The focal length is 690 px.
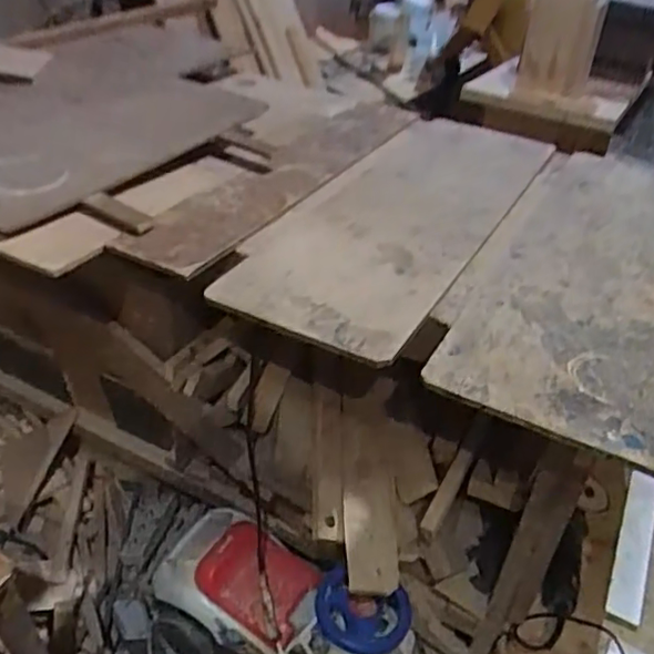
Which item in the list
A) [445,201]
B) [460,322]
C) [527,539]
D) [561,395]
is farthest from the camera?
[445,201]

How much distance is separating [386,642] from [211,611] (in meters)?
0.334

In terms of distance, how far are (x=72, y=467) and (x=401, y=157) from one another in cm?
110.4

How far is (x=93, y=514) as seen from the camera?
1.667 m

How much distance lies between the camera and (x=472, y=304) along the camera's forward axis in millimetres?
1055

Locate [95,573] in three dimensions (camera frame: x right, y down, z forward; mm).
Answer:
(-510, 544, 1530)

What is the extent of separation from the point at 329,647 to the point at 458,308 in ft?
2.146

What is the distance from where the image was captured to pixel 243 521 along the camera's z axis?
142.0cm

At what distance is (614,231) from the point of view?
1.337 meters

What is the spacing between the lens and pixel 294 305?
1010 mm

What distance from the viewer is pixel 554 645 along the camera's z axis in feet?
4.151

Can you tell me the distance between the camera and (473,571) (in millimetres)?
1314

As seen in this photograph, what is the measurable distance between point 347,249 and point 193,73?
3.000 feet

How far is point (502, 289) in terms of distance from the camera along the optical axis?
108.9 cm

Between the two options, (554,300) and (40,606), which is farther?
(40,606)

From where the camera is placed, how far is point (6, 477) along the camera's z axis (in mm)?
1774

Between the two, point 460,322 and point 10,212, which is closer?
point 460,322

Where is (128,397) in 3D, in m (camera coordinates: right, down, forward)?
(-0.441, 0.156, 1.537)

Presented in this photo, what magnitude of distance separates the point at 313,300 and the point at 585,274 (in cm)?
49.5

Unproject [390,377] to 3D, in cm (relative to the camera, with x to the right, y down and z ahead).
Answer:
(12.2, 9.6, 132.5)

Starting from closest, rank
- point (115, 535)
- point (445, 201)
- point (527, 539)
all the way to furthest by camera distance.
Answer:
point (527, 539)
point (445, 201)
point (115, 535)

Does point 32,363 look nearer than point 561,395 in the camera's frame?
No

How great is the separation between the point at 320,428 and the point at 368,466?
11.5cm
